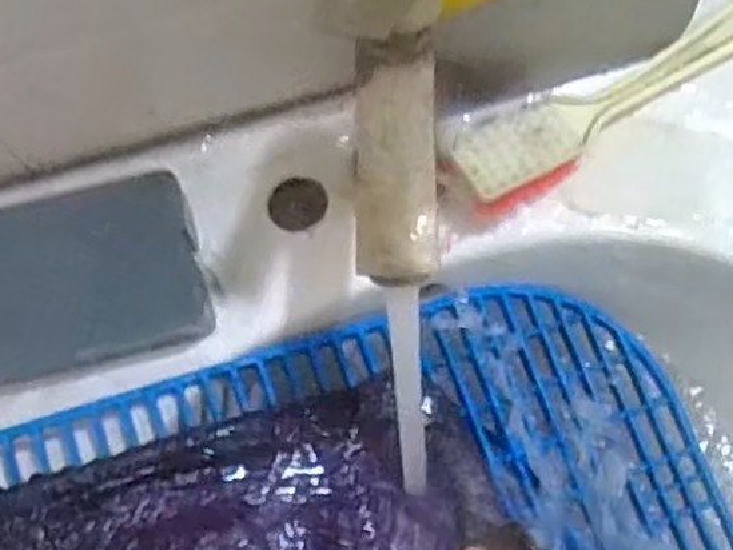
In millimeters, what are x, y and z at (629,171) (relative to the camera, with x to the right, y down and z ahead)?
(134, -53, 476)

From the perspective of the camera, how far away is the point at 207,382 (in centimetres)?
45.3

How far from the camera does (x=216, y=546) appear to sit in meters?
0.41

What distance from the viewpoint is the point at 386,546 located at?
0.42 m

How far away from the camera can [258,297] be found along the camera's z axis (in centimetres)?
46.8

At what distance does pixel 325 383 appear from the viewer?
458 millimetres

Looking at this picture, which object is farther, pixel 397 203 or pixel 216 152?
pixel 216 152

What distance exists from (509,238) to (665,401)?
0.12 m

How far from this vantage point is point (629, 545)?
46.1cm

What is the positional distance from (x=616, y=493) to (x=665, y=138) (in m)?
0.18

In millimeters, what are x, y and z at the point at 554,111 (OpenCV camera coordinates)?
(92, -80, 455)

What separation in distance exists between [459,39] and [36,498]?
28.0 centimetres

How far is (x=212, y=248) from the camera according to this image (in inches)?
18.59

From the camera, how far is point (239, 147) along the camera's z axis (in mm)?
485

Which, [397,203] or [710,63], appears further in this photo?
[710,63]

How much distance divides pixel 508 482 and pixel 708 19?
0.26 meters

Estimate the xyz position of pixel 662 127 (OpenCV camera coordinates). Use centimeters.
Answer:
(15.3, -7.6, 48.1)

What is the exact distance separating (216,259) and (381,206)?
15.6 centimetres

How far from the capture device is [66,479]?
0.41 meters

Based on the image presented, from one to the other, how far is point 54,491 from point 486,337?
22.1 centimetres
